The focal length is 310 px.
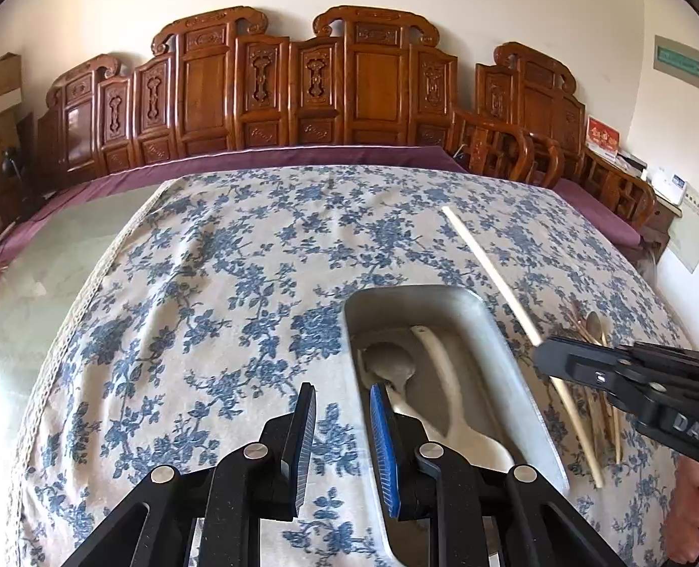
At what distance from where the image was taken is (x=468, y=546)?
4.1cm

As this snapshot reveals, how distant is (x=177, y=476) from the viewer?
0.194 feet

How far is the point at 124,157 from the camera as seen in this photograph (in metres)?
1.06

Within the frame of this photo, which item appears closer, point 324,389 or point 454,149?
point 324,389

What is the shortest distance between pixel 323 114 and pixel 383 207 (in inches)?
34.16

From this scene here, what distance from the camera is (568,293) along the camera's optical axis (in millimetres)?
361

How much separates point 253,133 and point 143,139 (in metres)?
0.52

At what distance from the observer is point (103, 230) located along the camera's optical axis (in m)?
0.43

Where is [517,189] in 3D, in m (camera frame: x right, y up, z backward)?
(0.406, 0.237, -0.652)

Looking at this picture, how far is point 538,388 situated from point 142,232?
1.882 feet

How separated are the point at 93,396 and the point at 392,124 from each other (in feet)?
4.28

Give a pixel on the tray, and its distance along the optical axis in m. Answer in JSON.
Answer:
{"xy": [479, 337], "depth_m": 0.254}

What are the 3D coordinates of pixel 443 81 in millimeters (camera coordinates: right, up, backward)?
(404, 887, -1094)

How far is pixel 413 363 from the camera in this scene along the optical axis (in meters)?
0.26

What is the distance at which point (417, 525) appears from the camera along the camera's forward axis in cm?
15.4

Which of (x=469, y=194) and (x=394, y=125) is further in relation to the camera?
(x=394, y=125)

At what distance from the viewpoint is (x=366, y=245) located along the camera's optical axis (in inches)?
15.84

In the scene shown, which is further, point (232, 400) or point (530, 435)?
point (232, 400)
